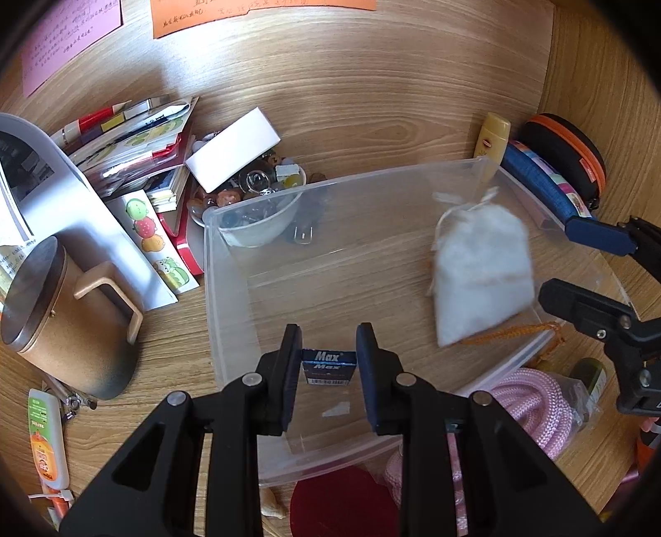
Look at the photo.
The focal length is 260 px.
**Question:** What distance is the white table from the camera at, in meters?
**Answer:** can't see any white table

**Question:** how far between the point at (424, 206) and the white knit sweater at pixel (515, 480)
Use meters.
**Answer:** not found

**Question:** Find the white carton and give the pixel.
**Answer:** (232, 155)

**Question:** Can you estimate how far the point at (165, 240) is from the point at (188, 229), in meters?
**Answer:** 0.025 metres

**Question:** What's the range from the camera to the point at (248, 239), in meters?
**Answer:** 0.196 metres

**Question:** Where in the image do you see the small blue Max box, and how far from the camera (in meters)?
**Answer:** (329, 366), 0.115 metres

